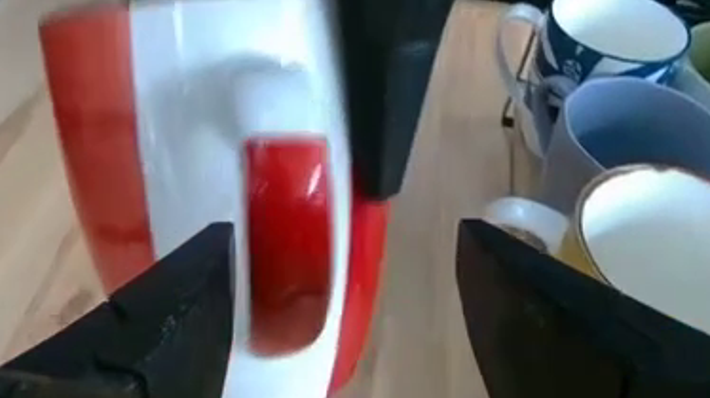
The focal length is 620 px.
> In the end effector's frame, what displacement reaches the red handle @ (287, 160)? No need to be exact. Answer in a sentence.
In the end effector's own frame, reaching the red handle @ (287, 160) takes a move of 11mm to the left, 17mm up and 1mm back.
> Is the separation between the white handle @ (515, 213) and the tool tip below 100mm? (Y/N)
N
> To grab the blue mug @ (612, 35), do I steer left or right? Answer in a sentence.
Aligning the TCP with the blue mug @ (612, 35) requires a shift to the right.
> What is the remaining forward travel for the fingers to reach the blue mug @ (612, 35)? No need to be exact. Answer in a sentence.
In the gripper's forward direction, the gap from the tips to the blue mug @ (612, 35) measures 276mm.
